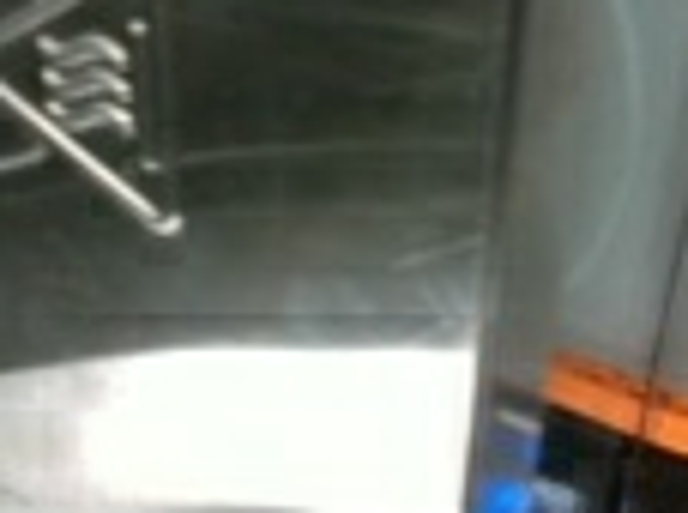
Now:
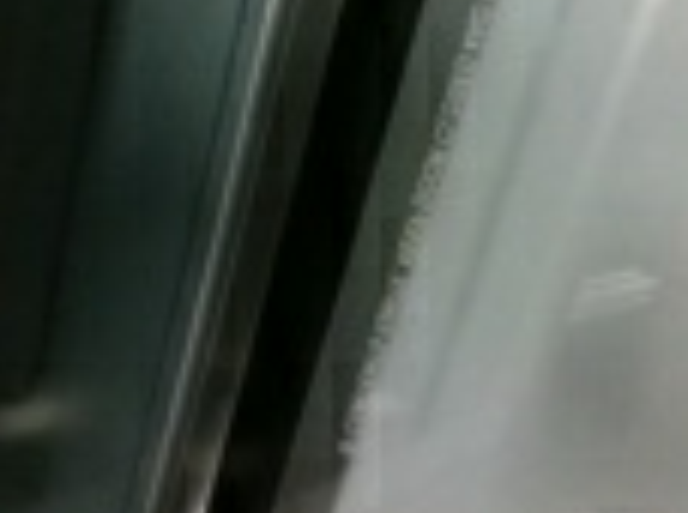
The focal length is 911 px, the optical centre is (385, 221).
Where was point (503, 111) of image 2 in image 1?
out of view
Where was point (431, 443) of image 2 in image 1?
out of view
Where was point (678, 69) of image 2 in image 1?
out of view
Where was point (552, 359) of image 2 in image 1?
out of view
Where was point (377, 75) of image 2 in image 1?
out of view
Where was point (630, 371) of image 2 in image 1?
out of view
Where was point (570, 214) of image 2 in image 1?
out of view
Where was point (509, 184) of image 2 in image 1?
out of view
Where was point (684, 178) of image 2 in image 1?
out of view
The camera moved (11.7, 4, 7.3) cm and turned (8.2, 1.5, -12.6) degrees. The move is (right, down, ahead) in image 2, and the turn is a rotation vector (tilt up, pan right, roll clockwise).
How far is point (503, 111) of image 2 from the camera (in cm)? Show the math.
In image 1: out of view, so can't triangulate
Depth ≈ 19.9 cm
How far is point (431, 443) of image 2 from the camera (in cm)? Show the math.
In image 1: out of view, so can't triangulate
Depth ≈ 22.1 cm
